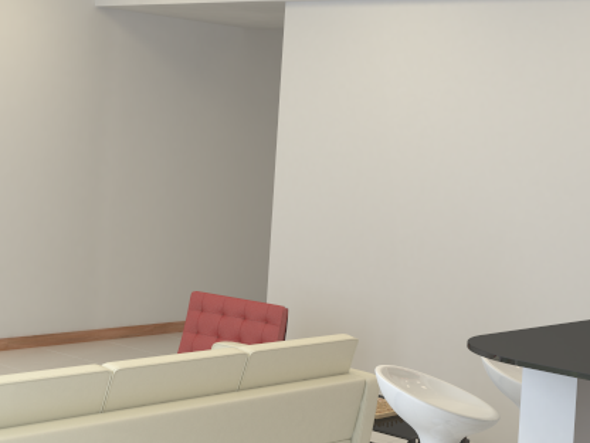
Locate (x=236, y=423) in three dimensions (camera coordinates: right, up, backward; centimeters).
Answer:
(-25, -83, -526)

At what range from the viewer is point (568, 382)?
4.26m

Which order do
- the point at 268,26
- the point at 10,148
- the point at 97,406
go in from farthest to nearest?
1. the point at 268,26
2. the point at 10,148
3. the point at 97,406

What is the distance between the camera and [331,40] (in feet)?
28.5

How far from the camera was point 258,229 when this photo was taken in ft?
39.2

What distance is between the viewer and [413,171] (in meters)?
8.30

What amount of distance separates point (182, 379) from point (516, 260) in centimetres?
335

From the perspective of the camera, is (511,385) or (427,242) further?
(427,242)

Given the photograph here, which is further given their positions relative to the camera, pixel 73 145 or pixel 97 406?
pixel 73 145

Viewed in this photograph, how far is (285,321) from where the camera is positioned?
754 cm

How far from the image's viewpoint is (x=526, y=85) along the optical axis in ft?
25.6

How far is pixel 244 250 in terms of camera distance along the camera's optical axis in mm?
11823

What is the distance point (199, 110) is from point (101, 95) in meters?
1.20

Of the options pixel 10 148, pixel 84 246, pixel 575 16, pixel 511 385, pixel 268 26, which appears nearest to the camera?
pixel 511 385

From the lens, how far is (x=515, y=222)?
310 inches

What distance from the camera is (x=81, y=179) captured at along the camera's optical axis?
33.3 ft

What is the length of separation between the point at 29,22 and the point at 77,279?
2.15 metres

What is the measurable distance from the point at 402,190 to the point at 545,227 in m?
1.02

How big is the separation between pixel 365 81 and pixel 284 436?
11.6ft

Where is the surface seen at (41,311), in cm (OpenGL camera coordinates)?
(-202, -72, -994)

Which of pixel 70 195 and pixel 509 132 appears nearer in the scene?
pixel 509 132

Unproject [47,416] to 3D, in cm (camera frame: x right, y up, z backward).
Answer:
(-90, -71, -455)

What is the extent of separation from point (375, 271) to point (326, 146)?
922 millimetres
